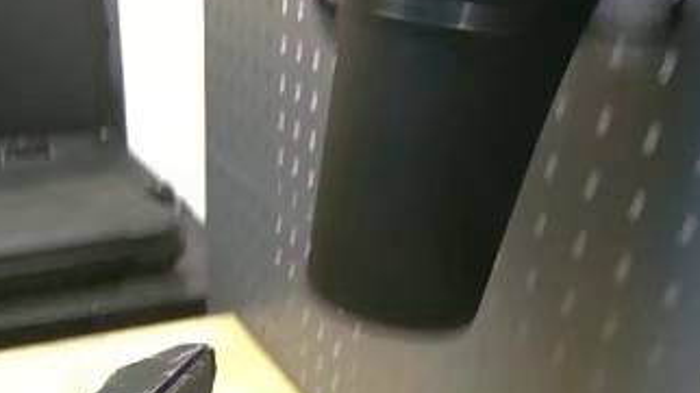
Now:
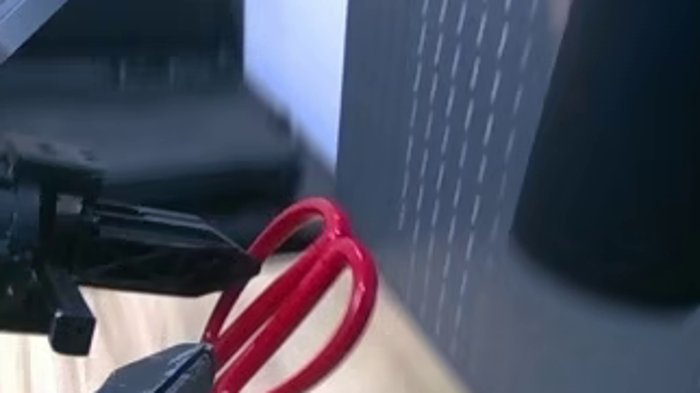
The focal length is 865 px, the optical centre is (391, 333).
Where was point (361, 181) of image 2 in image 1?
[229, 243]
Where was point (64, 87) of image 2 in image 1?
out of view
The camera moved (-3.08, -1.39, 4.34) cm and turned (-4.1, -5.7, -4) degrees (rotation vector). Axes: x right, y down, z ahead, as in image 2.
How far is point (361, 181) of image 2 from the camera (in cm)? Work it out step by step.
In image 1: (229, 243)
Lens distortion: small
Corrected for the turn = (229, 243) rotated by (4.1, 5.7, 4) degrees = (324, 173)
Disparity in x = 324 - 361 = -37 px
Pixels from centre = 324 - 391 = -67 px
Depth = (focal length * move right - pixels from centre * move ahead) / disparity = (865 * (-3.08) - (-67) * 4.34) / (-37) = (-2664.2 - (-290.78)) / (-37) = -2373.42 / (-37) = 64.1 cm
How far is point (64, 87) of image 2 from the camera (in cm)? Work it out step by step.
In image 1: out of view, so can't triangulate
Depth by eye ≈ 119.4 cm
